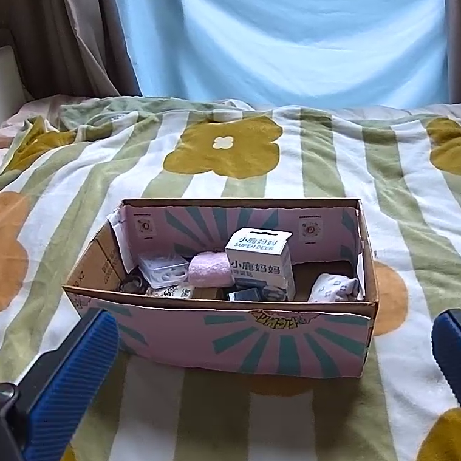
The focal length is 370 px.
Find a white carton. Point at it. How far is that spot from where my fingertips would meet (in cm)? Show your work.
Where the fingertips would meet: at (275, 310), depth ~ 12.9 cm
White carton: at (257, 254), depth ~ 39.7 cm
Ahead = object depth - fingertip depth = 39.7 - 12.9 = 26.8 cm
Right of the fingertips ~ -1.7 cm
Down from the fingertips ~ 1.3 cm
Straight-line distance = sqrt(ahead**2 + right**2 + down**2) = sqrt(26.8**2 + (-1.7)**2 + 1.3**2) = 26.9 cm
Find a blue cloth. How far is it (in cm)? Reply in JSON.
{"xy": [318, 15], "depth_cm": 104.7}
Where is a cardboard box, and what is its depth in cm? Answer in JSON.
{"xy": [291, 339], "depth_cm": 32.8}
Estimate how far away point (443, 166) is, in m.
0.681
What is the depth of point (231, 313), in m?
0.316
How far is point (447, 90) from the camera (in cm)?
110.3
